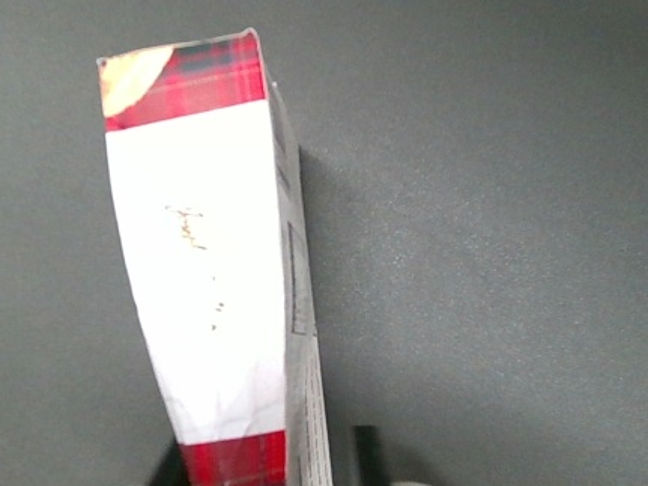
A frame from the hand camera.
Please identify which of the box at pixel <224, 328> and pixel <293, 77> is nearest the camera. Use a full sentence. Comparing the box at pixel <224, 328> and pixel <293, 77>, the smaller distance from the camera belongs to the box at pixel <224, 328>.
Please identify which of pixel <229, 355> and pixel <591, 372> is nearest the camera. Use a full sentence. Comparing pixel <229, 355> and pixel <591, 372>, the smaller distance from the camera belongs to pixel <229, 355>.
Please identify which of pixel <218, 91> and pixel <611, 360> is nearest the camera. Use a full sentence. Comparing pixel <218, 91> and pixel <611, 360>, the smaller distance from the camera belongs to pixel <218, 91>.
